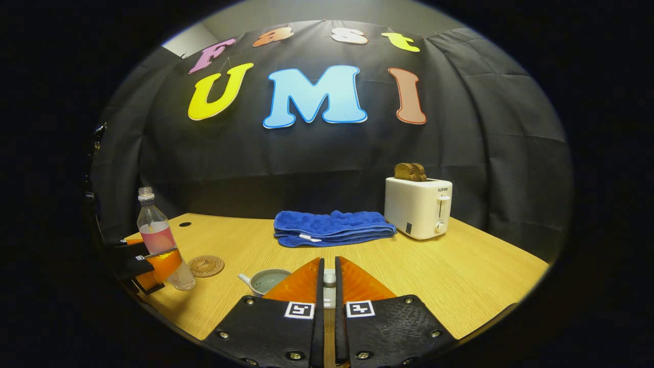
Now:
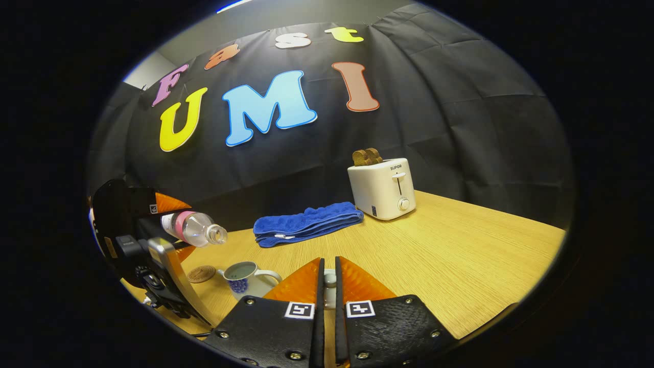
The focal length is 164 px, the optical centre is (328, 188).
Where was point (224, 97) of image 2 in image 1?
[270, 76]
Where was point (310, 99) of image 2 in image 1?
[362, 99]
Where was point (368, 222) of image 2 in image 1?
[399, 237]
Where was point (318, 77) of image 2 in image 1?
[372, 78]
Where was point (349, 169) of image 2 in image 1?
[388, 180]
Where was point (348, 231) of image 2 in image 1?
[379, 244]
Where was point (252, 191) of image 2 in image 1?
[279, 181]
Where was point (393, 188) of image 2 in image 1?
[434, 209]
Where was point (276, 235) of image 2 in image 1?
[300, 235]
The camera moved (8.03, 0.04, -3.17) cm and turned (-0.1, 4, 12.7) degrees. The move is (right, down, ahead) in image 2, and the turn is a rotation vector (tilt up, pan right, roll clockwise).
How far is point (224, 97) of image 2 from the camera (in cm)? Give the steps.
Same point in image 1: (270, 76)
Lens distortion: too large to triangulate
Estimated depth ≈ 53.8 cm
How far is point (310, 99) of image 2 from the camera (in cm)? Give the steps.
Same point in image 1: (362, 99)
Lens distortion: too large to triangulate
Estimated depth ≈ 59.3 cm
